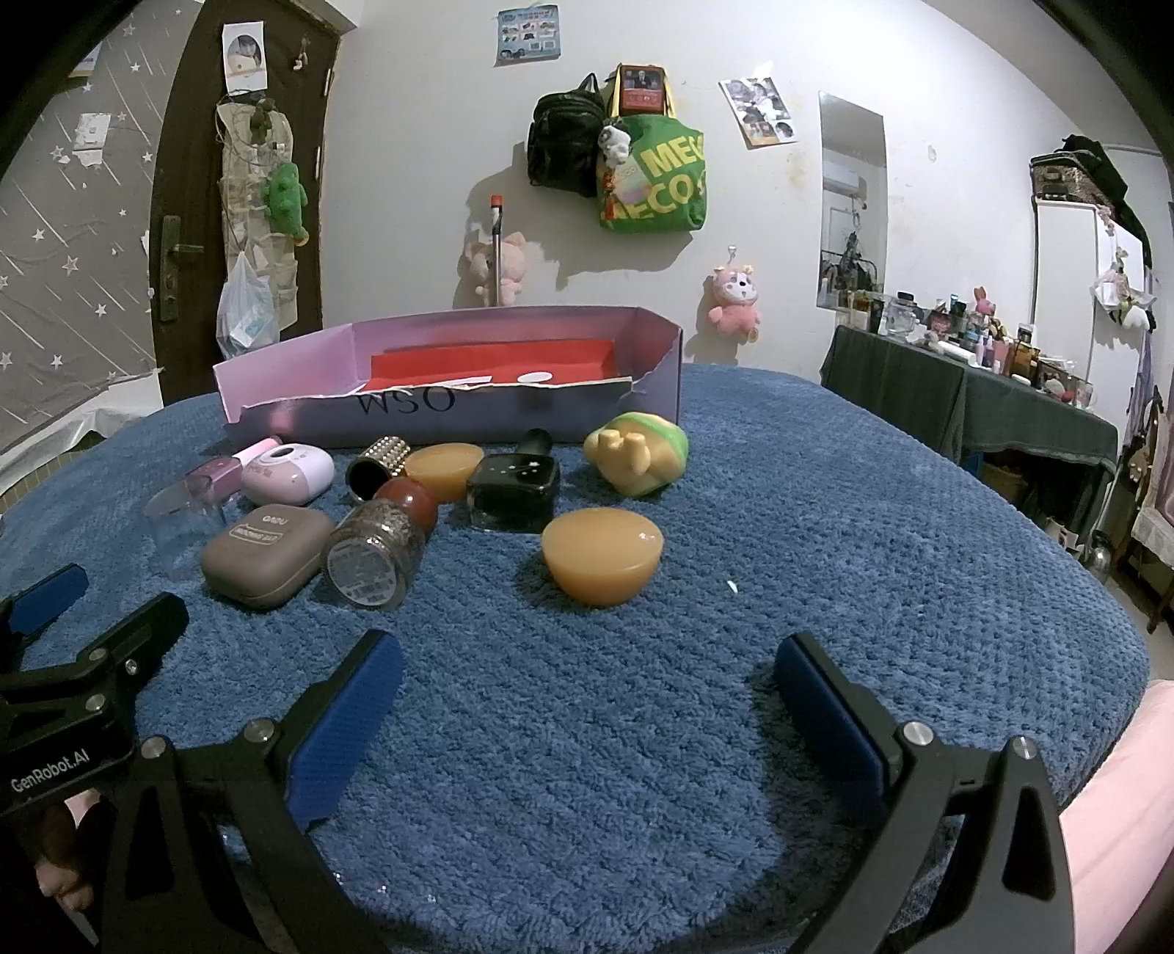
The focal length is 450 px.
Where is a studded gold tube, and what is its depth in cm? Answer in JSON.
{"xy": [378, 463], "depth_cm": 17.9}
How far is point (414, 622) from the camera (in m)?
0.125
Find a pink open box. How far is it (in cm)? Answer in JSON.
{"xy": [448, 404], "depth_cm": 23.4}
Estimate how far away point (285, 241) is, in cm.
94.0
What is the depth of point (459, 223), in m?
1.196
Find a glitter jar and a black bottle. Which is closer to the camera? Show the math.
Glitter jar: at (375, 555), depth ≈ 12.2 cm
Black bottle: at (516, 479), depth ≈ 16.9 cm
Depths: 12.2 < 16.9
Answer: glitter jar
